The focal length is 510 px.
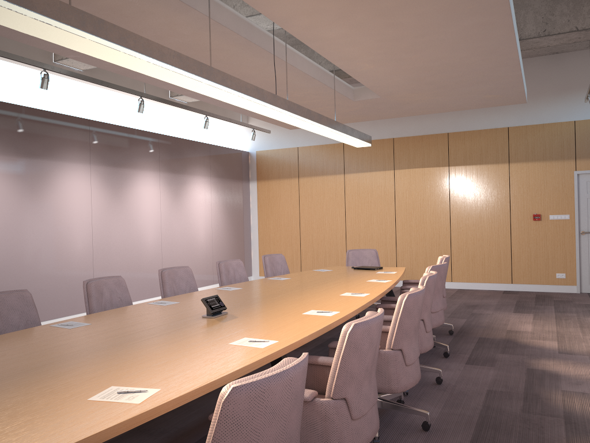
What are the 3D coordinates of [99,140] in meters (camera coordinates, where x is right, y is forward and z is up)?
(-3.04, 7.95, 1.26)

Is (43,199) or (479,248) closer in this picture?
(43,199)

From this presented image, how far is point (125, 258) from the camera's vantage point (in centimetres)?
840

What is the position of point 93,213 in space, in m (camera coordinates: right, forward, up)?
(-3.09, 7.81, 0.12)

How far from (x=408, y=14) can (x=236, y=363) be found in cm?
318

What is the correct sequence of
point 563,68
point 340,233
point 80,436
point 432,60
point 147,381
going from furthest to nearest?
point 340,233 > point 563,68 > point 432,60 > point 147,381 > point 80,436

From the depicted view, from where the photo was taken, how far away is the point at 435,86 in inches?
258

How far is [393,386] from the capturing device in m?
3.22

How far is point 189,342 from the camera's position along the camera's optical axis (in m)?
2.92

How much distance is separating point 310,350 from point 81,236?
4.09 metres

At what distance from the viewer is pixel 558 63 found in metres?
9.11

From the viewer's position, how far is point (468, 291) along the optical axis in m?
9.63

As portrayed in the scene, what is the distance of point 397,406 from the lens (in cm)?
348

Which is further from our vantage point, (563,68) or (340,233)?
(340,233)

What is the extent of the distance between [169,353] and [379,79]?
455cm

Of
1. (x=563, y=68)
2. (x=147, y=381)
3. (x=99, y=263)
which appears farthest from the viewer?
(x=563, y=68)

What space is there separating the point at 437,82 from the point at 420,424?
432 cm

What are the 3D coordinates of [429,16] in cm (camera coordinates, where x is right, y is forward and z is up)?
(112, 425, 171)

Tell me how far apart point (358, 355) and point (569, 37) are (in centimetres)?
632

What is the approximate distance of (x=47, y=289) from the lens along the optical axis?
23.2 feet

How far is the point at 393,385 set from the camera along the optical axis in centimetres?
322

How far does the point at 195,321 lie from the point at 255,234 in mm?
8408
